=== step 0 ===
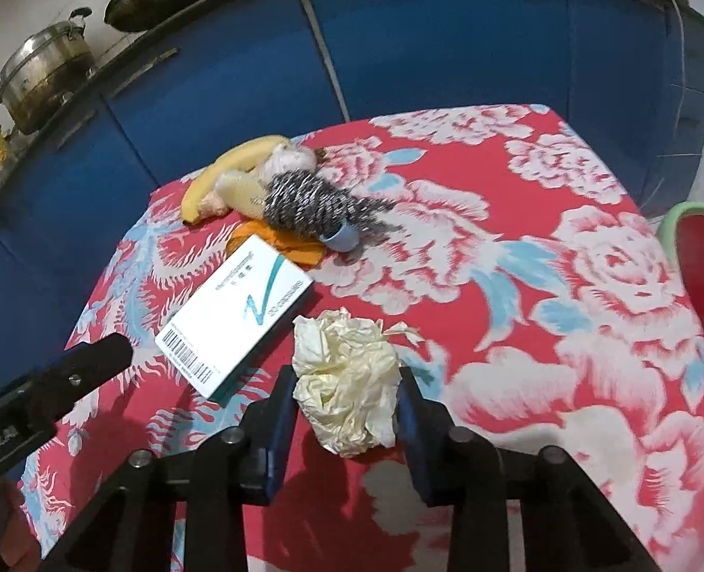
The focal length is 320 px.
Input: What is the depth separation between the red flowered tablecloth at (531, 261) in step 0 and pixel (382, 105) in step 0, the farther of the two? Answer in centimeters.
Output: 31.1 cm.
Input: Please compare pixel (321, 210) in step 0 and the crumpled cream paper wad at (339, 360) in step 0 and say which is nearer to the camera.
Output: The crumpled cream paper wad at (339, 360) in step 0.
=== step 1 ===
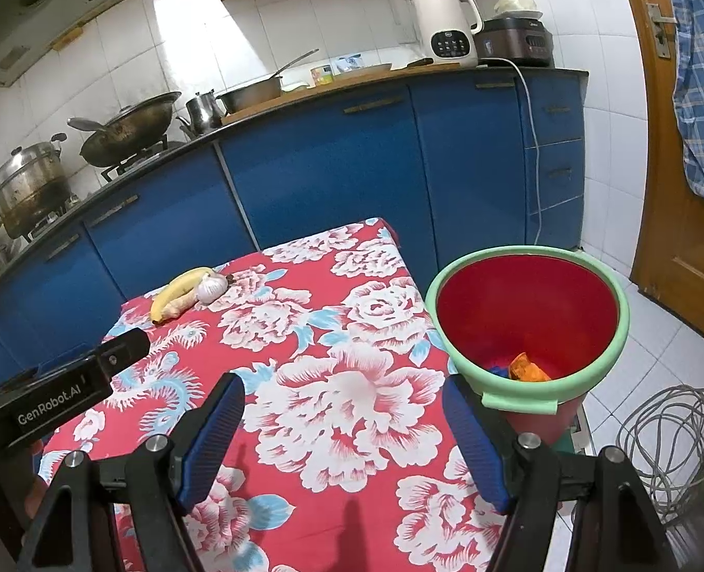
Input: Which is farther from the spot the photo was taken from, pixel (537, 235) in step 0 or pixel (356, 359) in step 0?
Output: Pixel (537, 235) in step 0.
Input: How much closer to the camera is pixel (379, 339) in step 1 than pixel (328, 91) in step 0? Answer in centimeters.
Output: 13.4 cm.
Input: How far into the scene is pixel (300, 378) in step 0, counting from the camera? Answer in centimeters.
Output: 10.7 cm.
